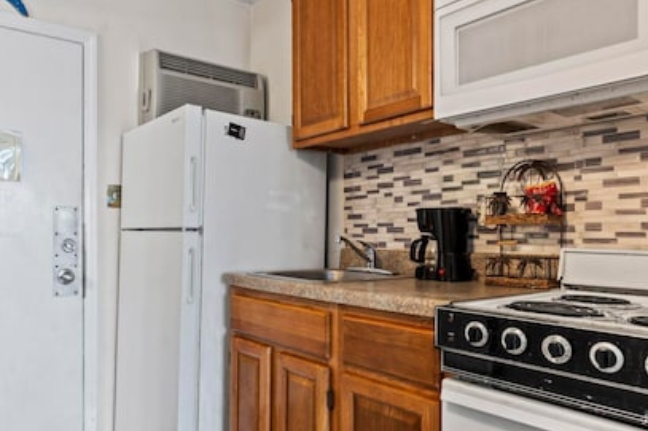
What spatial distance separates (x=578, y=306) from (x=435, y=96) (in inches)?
30.8

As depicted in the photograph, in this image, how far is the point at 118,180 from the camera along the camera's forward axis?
2.66 meters

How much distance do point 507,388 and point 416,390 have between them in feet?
0.86

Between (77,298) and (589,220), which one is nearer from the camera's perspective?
(589,220)

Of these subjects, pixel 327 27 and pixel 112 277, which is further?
pixel 112 277

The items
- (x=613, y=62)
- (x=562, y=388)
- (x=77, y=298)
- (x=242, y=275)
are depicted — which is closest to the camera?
(x=562, y=388)

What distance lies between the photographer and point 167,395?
7.01 ft

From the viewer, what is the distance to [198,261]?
210 cm

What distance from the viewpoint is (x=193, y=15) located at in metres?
2.98

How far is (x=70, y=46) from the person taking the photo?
2529 mm

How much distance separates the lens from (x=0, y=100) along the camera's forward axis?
2.32m

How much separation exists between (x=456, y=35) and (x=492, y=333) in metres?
0.92

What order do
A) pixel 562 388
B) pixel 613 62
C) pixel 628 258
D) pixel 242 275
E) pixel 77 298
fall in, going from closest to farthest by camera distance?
pixel 562 388 < pixel 613 62 < pixel 628 258 < pixel 242 275 < pixel 77 298

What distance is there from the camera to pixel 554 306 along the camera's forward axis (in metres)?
1.26

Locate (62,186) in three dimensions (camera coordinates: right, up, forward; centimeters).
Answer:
(-123, 13, 247)

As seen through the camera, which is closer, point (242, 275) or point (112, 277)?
point (242, 275)

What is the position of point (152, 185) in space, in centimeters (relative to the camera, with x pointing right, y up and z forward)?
(-75, 13, 232)

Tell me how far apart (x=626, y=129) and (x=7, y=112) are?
7.88 ft

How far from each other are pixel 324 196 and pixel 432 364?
1.33 meters

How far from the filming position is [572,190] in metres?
1.75

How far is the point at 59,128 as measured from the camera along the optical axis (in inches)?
97.5

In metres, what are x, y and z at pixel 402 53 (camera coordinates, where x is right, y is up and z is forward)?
(0.26, 0.55, 1.86)

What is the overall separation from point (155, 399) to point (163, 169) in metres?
0.98
